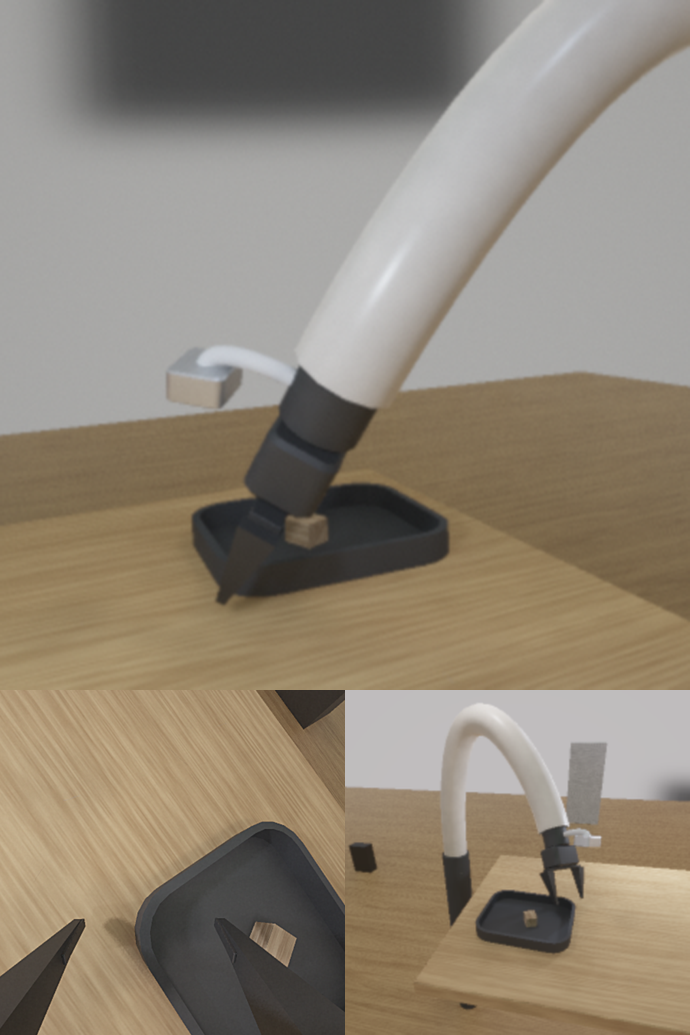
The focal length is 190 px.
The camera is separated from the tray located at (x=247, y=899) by 185 mm.
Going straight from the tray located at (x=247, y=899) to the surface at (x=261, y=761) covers 162 mm.
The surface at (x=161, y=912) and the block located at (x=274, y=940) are 93 mm apart.
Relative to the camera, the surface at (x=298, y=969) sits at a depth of 186 mm.
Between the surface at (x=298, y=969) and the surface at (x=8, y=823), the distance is 279 mm.
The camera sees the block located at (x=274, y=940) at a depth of 159 mm.
